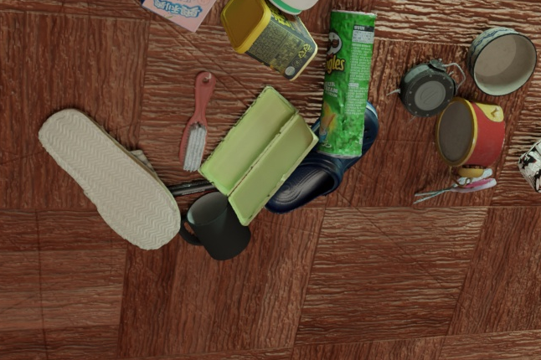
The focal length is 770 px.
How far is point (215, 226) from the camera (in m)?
1.235
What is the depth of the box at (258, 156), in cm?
121.0
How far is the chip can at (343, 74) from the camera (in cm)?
117.1
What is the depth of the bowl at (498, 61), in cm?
128.2
